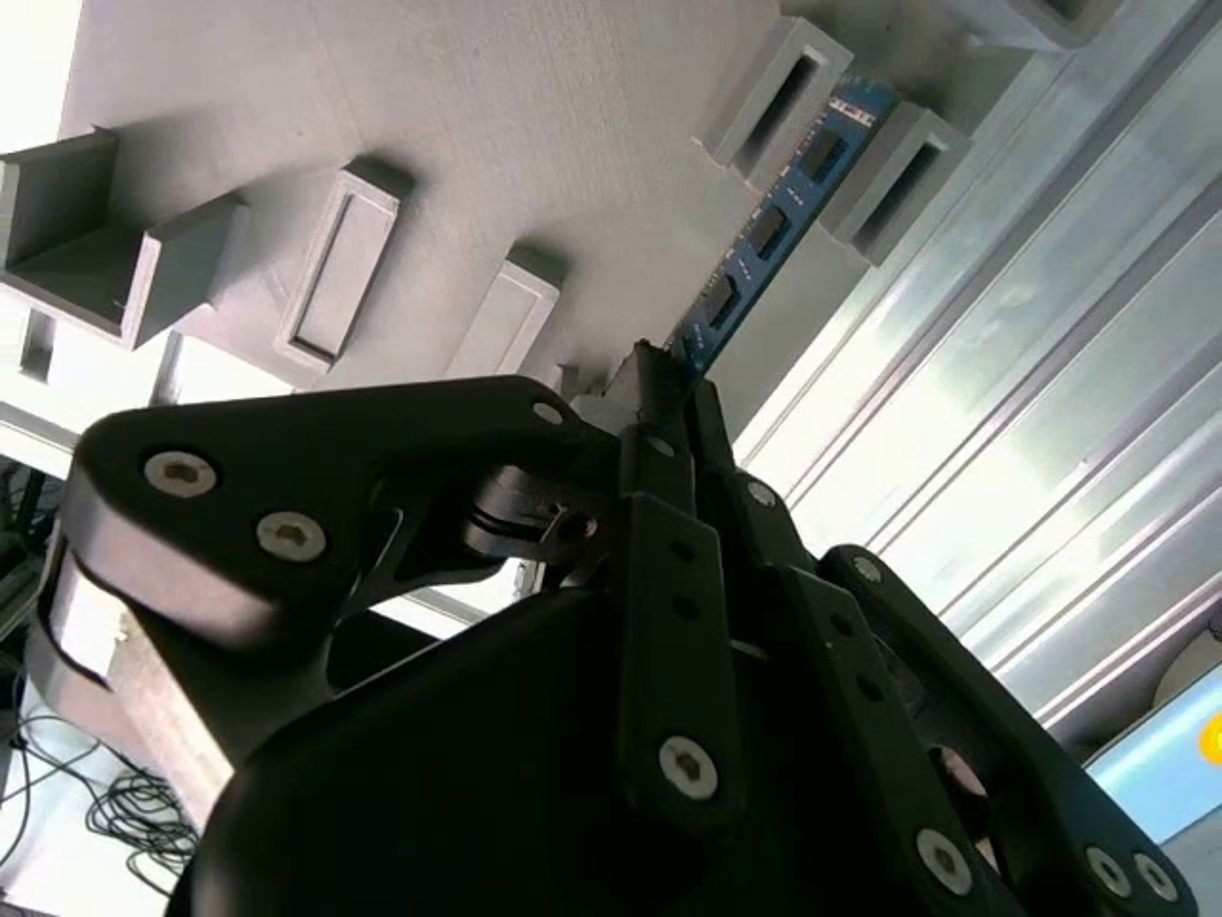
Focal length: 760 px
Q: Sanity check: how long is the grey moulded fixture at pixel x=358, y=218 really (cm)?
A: From one end to the other, the grey moulded fixture at pixel x=358, y=218 is roughly 6.0 centimeters.
